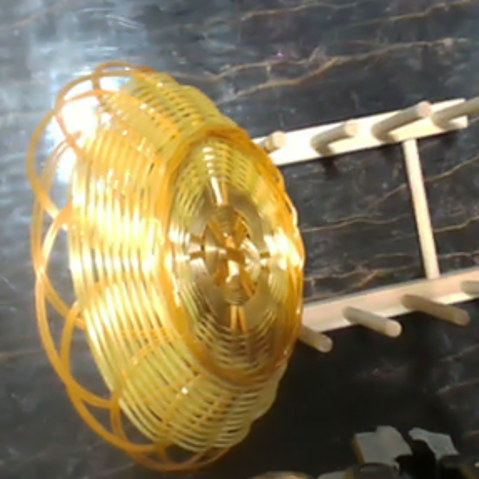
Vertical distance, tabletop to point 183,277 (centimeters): 15.7
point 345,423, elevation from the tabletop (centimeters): 0.0
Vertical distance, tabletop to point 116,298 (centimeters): 17.5
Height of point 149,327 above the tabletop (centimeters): 17.2
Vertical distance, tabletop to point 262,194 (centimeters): 9.2
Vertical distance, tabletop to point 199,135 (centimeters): 13.4
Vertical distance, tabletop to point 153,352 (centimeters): 17.0
